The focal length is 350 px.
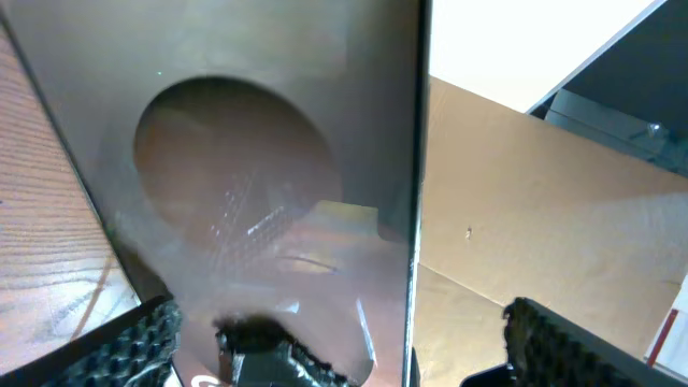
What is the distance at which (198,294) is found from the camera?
0.097 metres

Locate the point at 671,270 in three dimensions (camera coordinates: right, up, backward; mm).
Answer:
(646, -152, -688)

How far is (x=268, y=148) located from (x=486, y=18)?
611 mm

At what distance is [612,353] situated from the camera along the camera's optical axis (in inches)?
2.56

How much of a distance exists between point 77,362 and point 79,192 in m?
0.234

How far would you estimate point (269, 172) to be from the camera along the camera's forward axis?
8.0cm

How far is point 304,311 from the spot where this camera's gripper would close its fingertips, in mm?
11

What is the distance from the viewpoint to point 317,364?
10.1cm

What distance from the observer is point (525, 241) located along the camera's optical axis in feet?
2.436

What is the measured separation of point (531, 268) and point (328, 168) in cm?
78.3

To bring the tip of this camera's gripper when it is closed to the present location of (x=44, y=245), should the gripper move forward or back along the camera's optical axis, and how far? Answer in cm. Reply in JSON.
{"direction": "forward", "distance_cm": 14.4}

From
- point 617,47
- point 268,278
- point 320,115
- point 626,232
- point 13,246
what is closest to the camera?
point 320,115

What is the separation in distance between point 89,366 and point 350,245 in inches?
2.24

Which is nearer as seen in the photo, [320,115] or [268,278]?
[320,115]

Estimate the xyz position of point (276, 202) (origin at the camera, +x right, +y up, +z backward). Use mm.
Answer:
(-17, -2, -83)

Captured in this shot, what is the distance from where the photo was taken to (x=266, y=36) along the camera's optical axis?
0.067 meters

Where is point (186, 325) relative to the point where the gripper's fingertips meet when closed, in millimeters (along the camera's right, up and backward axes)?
(-46, -5, -6)

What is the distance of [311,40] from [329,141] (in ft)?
0.066

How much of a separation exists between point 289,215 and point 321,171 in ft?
0.047

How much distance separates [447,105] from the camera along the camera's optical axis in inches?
31.81

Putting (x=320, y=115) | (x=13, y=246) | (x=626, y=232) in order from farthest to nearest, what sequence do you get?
(x=626, y=232), (x=13, y=246), (x=320, y=115)

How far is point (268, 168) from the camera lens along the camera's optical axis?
3.12 inches

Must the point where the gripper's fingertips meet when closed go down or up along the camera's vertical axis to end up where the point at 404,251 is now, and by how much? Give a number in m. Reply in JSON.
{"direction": "up", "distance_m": 0.020}

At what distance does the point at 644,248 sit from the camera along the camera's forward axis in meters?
0.701

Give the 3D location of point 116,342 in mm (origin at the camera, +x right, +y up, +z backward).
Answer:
(-47, -30, -71)

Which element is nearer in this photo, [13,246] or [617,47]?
[13,246]

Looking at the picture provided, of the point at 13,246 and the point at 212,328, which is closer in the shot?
the point at 212,328
